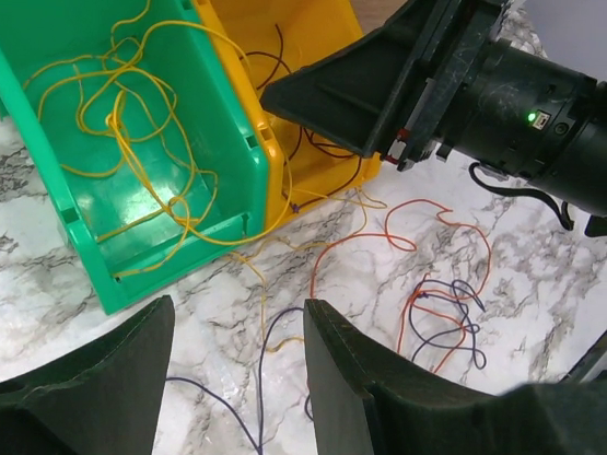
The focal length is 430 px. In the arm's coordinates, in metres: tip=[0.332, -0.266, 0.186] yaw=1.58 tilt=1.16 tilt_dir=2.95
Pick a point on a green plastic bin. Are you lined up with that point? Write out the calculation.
Green plastic bin: pixel (22, 30)
Where the gripper would land, going straight down: (151, 336)
Offset right in the image ≈ -0.095 m
Offset up in the image ≈ 0.162 m
Image right, in the arm's axes = (cos(yaw), sin(yaw)) = (cos(1.58), sin(1.58)) = (-0.009, 1.000)
Image up, in the arm's axes = (-sin(yaw), cos(yaw)) = (-1.000, -0.009)
Move = offset right × image right + offset up × image up = -0.095 × (-0.009, 1.000) + 0.162 × (-1.000, -0.009) = (-0.161, -0.096) m
New position = tip + move = (0.332, -0.266) + (-0.161, -0.096) = (0.171, -0.362) m
Length of the move = √((-0.161)² + (-0.096)²) = 0.187 m
Lined up (within 0.02 m)? 0.187 ≥ 0.02, so no
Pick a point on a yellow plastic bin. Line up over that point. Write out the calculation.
Yellow plastic bin: pixel (316, 22)
Where the gripper would land, going straight down: (151, 336)
Offset right in the image ≈ 0.100 m
Offset up in the image ≈ 0.241 m
Image right, in the arm's axes = (cos(yaw), sin(yaw)) = (cos(1.58), sin(1.58)) = (-0.009, 1.000)
Image up, in the arm's axes = (-sin(yaw), cos(yaw)) = (-1.000, -0.009)
Move = offset right × image right + offset up × image up = 0.100 × (-0.009, 1.000) + 0.241 × (-1.000, -0.009) = (-0.242, 0.098) m
New position = tip + move = (0.332, -0.266) + (-0.242, 0.098) = (0.090, -0.168) m
Length of the move = √((-0.242)² + 0.098²) = 0.261 m
Already lined up (within 0.02 m)? 0.261 ≥ 0.02, so no
